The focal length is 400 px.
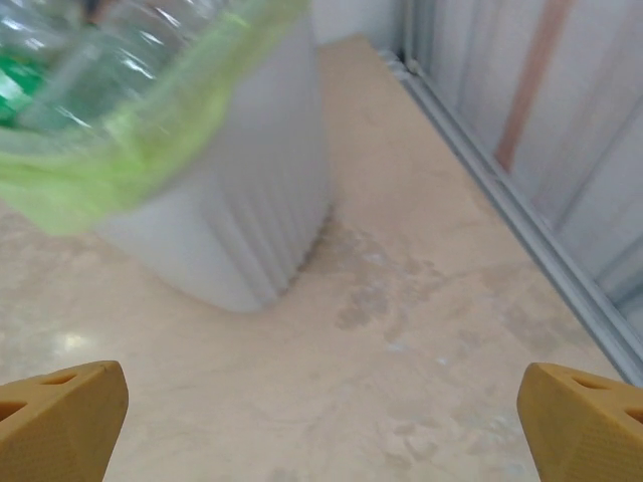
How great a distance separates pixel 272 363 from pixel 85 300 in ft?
0.849

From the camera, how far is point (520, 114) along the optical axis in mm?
464

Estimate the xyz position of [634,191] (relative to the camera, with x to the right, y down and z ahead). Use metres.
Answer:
(0.282, -0.042, 0.351)

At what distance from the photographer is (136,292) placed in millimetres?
483

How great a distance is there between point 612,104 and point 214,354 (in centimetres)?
44.9

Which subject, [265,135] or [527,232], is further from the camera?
[527,232]

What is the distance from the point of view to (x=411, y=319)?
0.412 m

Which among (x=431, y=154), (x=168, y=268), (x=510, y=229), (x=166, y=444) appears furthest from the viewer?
(x=431, y=154)

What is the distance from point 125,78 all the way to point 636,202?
0.419 meters

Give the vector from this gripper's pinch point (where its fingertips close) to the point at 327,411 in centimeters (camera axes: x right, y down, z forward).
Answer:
(0.7, 13.3, 28.7)

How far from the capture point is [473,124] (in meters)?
0.573

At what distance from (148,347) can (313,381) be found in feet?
0.637

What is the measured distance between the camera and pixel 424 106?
1.909ft

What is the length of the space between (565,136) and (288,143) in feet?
0.980

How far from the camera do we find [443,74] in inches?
23.85

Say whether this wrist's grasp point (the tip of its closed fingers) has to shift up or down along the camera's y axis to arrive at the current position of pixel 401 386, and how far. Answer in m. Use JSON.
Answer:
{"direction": "down", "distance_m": 0.109}

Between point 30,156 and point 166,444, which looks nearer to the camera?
point 30,156

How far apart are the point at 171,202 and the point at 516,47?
0.408m

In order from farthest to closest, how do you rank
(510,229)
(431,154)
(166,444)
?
1. (431,154)
2. (510,229)
3. (166,444)

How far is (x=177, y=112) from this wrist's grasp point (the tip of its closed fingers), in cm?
14.1

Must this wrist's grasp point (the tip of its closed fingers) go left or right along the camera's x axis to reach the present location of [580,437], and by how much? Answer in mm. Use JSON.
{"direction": "right", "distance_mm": 48}

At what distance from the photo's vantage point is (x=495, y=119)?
1.695ft

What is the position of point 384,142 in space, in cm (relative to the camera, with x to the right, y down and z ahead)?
(8.9, -13.2, 53.9)

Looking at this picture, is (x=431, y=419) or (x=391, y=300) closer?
(x=431, y=419)

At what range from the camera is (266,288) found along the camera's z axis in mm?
390

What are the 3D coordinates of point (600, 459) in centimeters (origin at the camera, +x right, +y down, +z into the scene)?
(4.9, 3.8, 6.8)

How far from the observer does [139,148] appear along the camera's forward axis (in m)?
0.175
